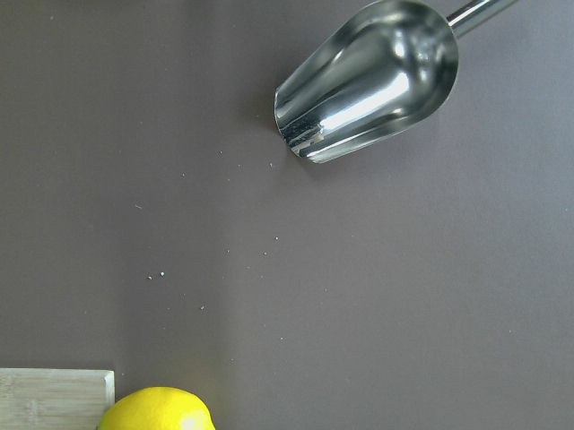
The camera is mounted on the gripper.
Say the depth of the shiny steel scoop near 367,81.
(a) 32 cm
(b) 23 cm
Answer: a
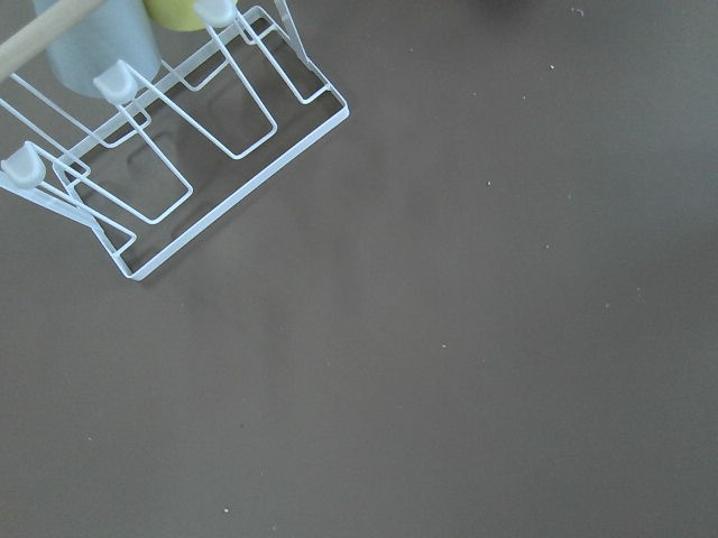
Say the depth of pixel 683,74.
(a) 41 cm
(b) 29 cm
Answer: a
